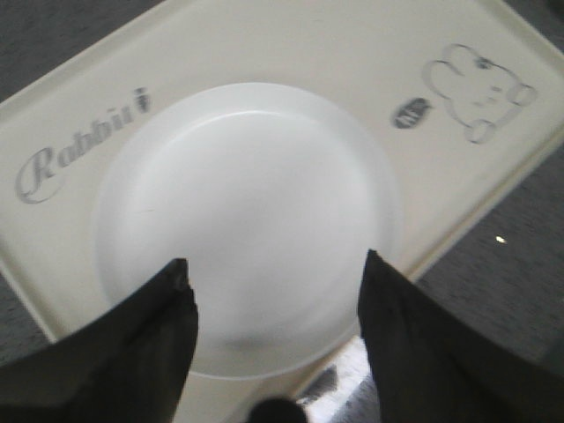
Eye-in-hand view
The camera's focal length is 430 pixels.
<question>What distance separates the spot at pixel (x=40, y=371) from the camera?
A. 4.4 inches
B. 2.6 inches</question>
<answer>B</answer>
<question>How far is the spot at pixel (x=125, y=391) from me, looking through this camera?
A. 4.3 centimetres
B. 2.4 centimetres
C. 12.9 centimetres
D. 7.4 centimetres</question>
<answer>D</answer>
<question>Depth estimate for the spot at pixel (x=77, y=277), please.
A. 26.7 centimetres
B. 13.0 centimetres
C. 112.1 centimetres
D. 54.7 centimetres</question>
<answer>A</answer>
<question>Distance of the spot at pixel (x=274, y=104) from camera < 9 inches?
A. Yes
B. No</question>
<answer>B</answer>
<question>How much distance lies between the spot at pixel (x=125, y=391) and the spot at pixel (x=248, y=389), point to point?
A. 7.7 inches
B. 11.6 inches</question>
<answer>A</answer>
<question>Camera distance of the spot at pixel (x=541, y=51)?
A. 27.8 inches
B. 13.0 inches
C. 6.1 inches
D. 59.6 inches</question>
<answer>B</answer>
